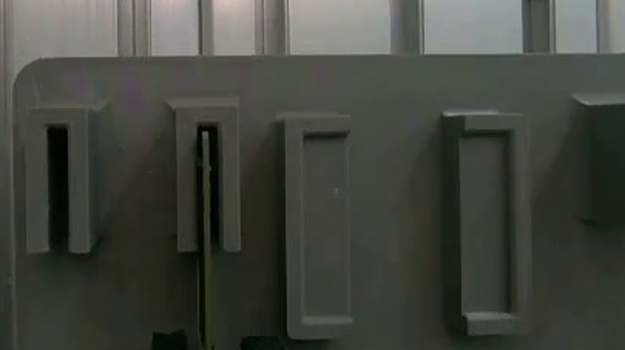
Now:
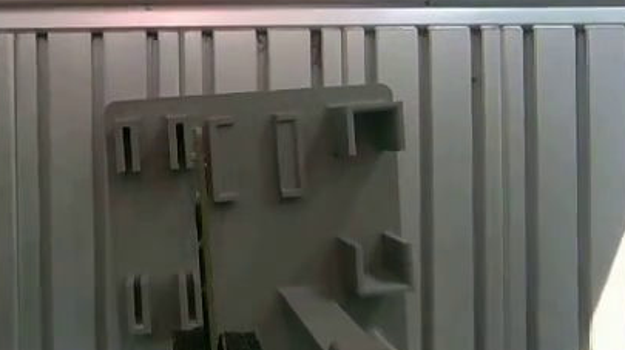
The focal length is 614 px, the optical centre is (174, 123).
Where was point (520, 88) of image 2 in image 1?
out of view
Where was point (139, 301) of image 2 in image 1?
out of view
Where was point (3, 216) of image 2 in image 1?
out of view
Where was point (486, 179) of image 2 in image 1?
out of view
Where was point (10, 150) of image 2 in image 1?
out of view
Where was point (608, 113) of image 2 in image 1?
out of view
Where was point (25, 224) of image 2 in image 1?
out of view
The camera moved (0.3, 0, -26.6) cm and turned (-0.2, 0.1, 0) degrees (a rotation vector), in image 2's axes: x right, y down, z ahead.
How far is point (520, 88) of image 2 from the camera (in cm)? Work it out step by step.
Same point in image 1: out of view, so can't triangulate
Depth by eye ≈ 44.8 cm
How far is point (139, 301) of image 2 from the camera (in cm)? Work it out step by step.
Same point in image 1: out of view, so can't triangulate
Depth by eye ≈ 42.5 cm
